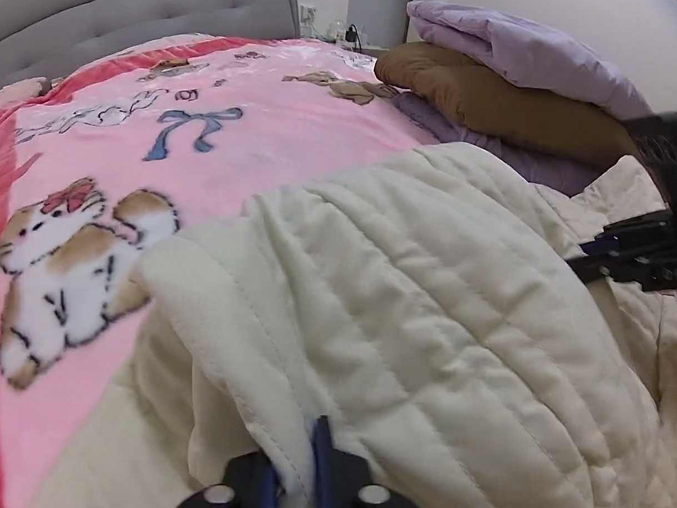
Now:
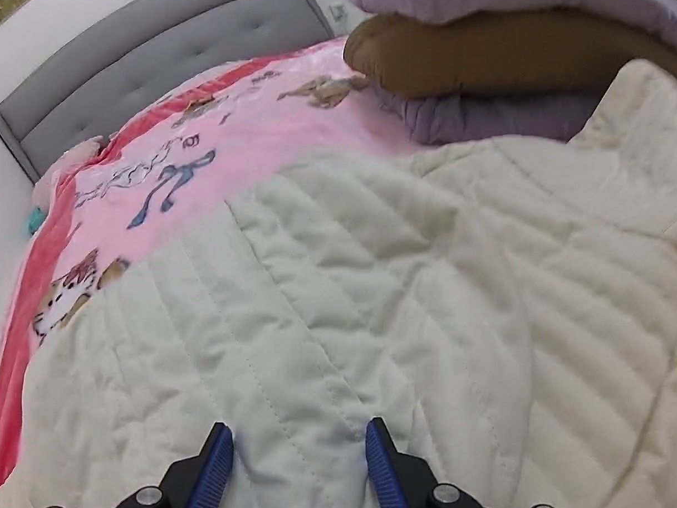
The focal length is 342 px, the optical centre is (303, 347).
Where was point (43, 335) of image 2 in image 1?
[15, 273]
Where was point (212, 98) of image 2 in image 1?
[187, 63]
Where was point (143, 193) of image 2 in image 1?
[145, 131]
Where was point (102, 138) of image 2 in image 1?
[46, 80]
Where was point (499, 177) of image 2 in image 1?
hidden
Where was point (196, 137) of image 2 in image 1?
[193, 92]
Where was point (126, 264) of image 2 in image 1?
[164, 197]
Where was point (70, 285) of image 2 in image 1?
[56, 213]
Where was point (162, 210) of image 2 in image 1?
[198, 150]
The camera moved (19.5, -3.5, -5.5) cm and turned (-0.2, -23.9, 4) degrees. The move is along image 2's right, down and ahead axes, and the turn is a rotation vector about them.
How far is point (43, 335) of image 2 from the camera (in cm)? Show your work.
Same point in image 1: (15, 273)
Lens distortion: too large to triangulate
Depth by eye ≈ 35.2 cm
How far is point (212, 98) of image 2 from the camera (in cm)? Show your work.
Same point in image 1: (187, 63)
Lens distortion: too large to triangulate
Depth by eye ≈ 81.8 cm
